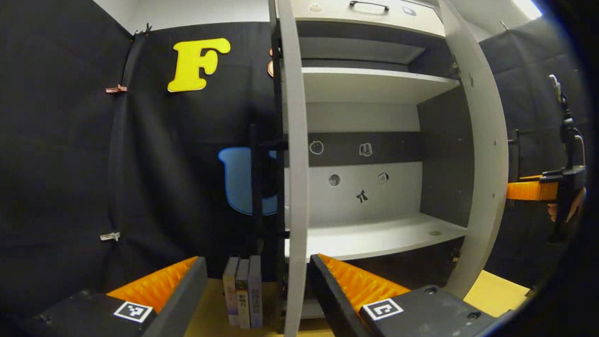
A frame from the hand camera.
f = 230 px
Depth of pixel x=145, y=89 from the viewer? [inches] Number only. 27.7
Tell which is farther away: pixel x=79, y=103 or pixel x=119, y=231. pixel x=119, y=231
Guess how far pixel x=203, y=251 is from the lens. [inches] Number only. 31.1
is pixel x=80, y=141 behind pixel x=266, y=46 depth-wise No.
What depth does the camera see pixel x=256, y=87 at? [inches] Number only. 31.9
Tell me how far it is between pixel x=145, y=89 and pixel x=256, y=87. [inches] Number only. 18.8
